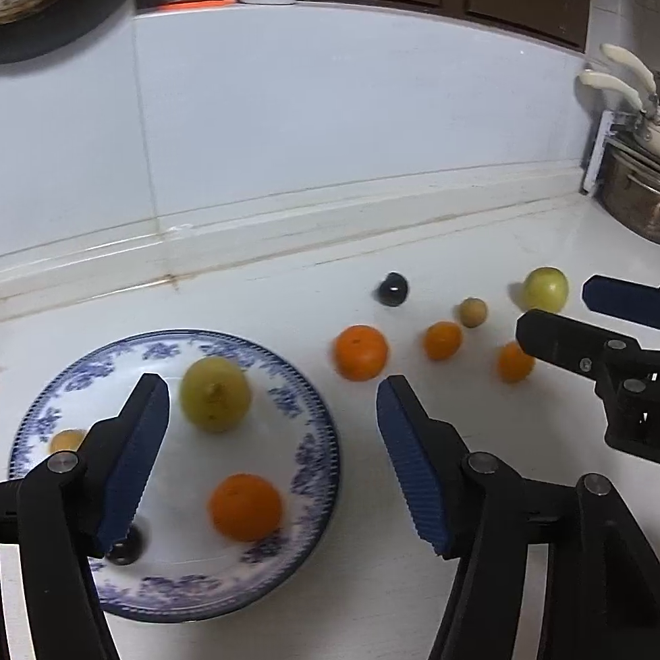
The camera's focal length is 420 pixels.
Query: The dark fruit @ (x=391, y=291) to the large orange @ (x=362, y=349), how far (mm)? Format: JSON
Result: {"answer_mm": 90}
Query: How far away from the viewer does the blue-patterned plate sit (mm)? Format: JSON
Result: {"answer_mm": 178}
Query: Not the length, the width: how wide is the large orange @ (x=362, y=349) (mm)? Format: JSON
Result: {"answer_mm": 40}
